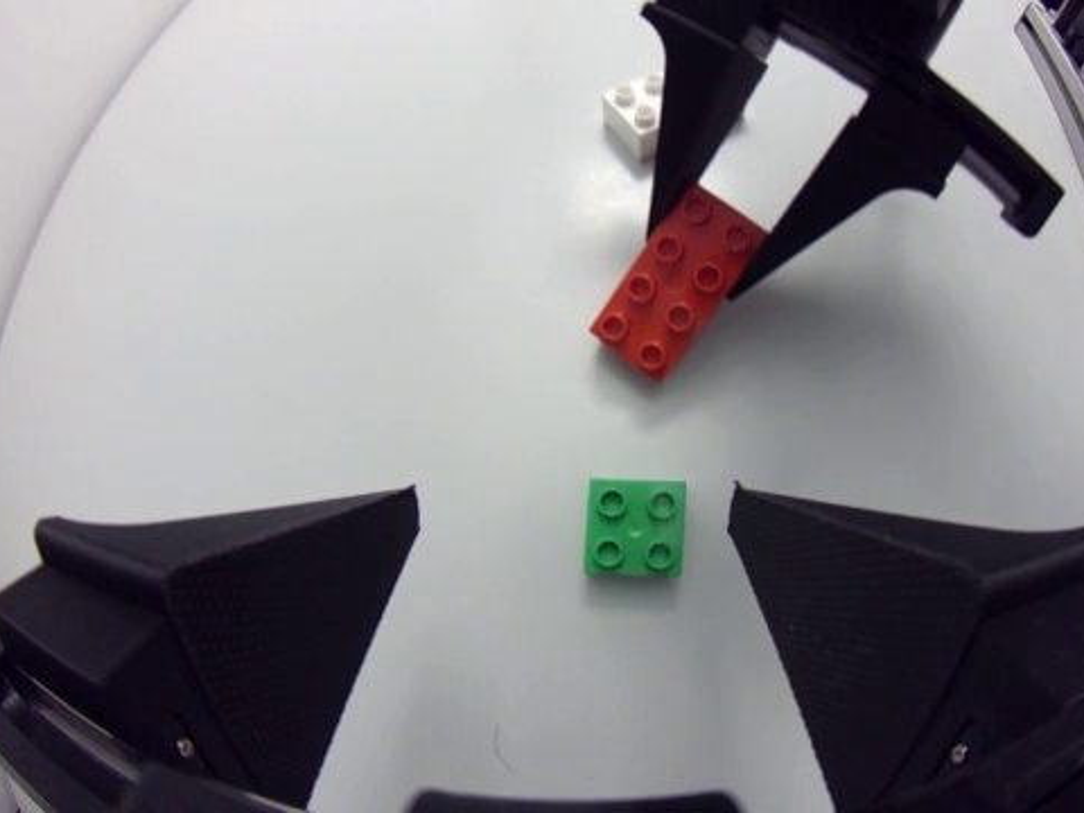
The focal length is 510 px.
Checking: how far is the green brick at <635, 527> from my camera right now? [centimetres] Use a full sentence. The range from the camera to the green brick at <635, 527> is 15.5 cm.
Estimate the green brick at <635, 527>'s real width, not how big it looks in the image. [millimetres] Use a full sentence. In reality, the green brick at <635, 527> is 31 mm wide.
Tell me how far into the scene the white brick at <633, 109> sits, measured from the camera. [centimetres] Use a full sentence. The white brick at <633, 109> lies at roughly 20.5 cm from the camera.
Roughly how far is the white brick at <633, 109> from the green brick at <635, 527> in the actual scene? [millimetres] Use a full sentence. A string stretched from the white brick at <633, 109> to the green brick at <635, 527> would measure 171 mm.
